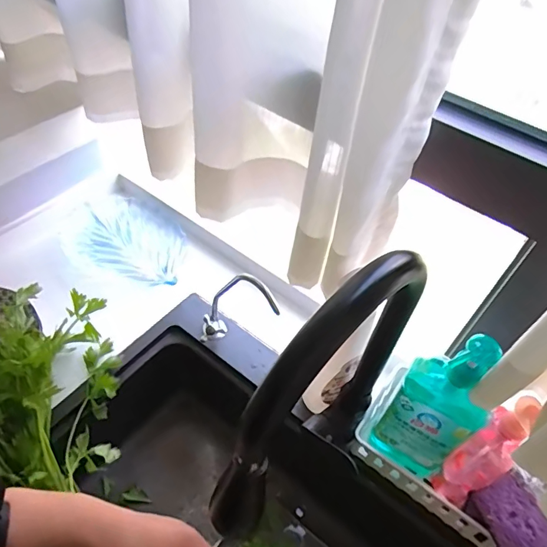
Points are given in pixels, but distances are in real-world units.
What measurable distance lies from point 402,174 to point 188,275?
47.9 centimetres

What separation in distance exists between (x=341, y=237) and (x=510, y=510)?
1.248ft

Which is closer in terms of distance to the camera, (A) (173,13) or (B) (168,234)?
(A) (173,13)

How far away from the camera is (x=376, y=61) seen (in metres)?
0.340

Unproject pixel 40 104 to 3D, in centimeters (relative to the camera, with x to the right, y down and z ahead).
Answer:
(-40.2, -29.2, 77.9)

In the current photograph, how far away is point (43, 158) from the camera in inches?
29.24

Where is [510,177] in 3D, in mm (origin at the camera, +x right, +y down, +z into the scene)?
(400, -163, 762)

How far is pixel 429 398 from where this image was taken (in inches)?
20.00

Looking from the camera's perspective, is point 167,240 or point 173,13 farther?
point 167,240

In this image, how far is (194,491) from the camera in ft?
2.545

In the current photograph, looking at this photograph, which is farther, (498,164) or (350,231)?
(498,164)

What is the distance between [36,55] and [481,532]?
953 mm

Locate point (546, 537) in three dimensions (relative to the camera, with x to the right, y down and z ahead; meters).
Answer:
(0.306, 0.297, 0.507)

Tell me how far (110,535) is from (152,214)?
0.644 m

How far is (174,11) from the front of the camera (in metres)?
0.536

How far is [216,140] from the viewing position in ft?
1.738

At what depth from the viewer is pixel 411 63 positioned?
1.118 ft

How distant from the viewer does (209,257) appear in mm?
837

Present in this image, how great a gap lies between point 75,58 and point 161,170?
31.2cm

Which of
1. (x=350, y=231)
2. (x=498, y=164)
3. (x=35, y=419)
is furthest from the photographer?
(x=498, y=164)

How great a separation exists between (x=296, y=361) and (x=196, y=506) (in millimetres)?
603

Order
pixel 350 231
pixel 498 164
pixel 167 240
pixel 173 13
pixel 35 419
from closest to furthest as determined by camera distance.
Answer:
1. pixel 350 231
2. pixel 173 13
3. pixel 35 419
4. pixel 498 164
5. pixel 167 240

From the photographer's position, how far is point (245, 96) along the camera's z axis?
499 millimetres
